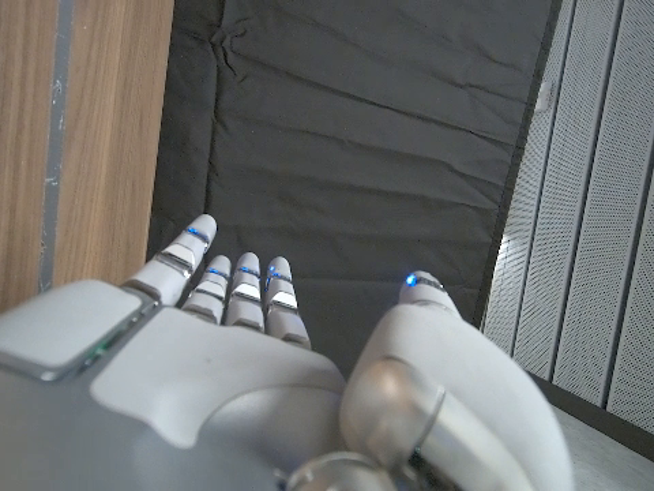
### which of the surface at x=517, y=326 and the surface at x=497, y=40 does the camera see from farther away
The surface at x=517, y=326.

### please estimate depth for the surface at x=424, y=233
About 0.79 metres.

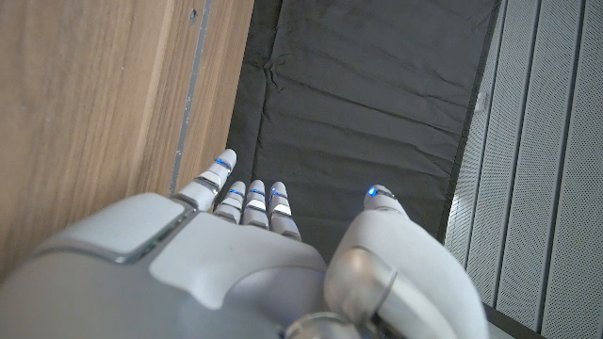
### which of the surface at x=471, y=57 and the surface at x=140, y=43 does the camera see from farther away
The surface at x=471, y=57.

### please estimate depth for the surface at x=179, y=149
About 0.27 metres.

